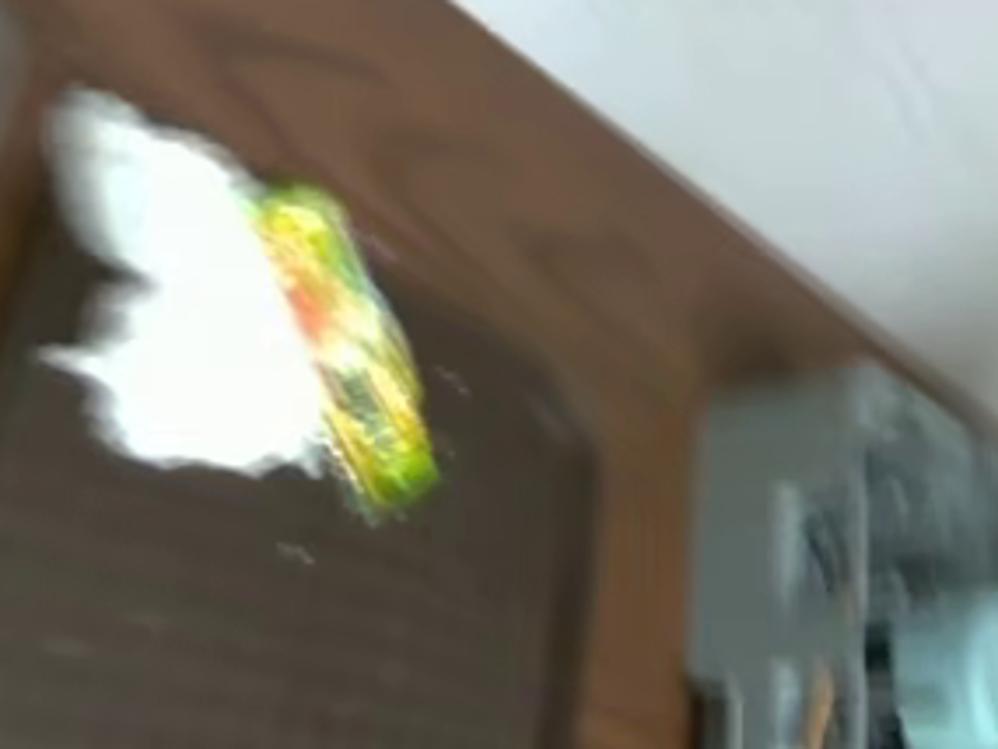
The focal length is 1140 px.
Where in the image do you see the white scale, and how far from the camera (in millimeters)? I don't see a white scale.
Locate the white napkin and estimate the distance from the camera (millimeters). (180, 334), 429 mm
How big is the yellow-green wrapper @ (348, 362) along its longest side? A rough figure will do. I make the yellow-green wrapper @ (348, 362) about 142 mm.
